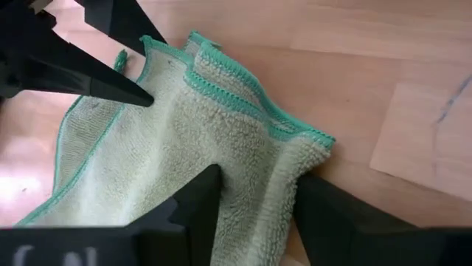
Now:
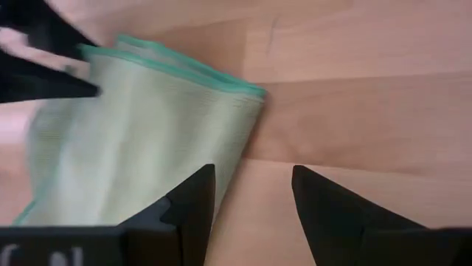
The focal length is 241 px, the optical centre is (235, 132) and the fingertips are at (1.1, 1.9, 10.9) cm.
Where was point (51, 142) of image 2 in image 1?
[85, 139]
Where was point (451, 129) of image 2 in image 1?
out of view
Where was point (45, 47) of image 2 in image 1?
[103, 29]
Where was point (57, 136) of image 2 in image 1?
[93, 134]
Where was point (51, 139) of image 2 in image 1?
[85, 136]
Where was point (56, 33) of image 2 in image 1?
[122, 14]
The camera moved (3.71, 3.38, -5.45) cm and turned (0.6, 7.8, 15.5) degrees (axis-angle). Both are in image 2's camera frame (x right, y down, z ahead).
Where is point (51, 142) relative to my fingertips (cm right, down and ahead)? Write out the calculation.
In image 1: (85, 139)
Lens distortion: small
Corrected for the turn = (85, 139) rotated by (-0.6, -7.8, -15.5) degrees = (44, 191)
Shift in y = 191 - 142 = 49 px
Pixels from centre = 191 - 132 = 59 px
Depth = (focal length · move down - pixels from centre · move ahead) / shift = (241 · 3.38 - 59 · (-5.45)) / 49 = (814.58 - (-321.55)) / 49 = 1136.13 / 49 = 23.2 cm
Right of the camera ≈ -17.9 cm
Down from the camera ≈ 1.0 cm
From the fingertips = (right, down, depth) - fingertips = (-17.9, 1.0, 23.2) - (1.1, 1.9, 10.9) = (-19.0, -0.9, 12.3) cm
Between the fingers? no
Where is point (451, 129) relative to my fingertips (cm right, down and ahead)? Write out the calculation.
In image 1: out of view, so can't triangulate
Depth ≈ 10.6 cm
Right of the camera = (x - centre x) · depth / focal length = (451 - 235) · 10.6 / 241 = 9.5 cm
Down from the camera = (y - centre y) · depth / focal length = (129 - 132) · 10.6 / 241 = -0.1 cm
From the fingertips = (right, down, depth) - fingertips = (9.5, -0.1, 10.6) - (1.1, 1.9, 10.9) = (8.4, -2.0, -0.3) cm
Between the fingers? no
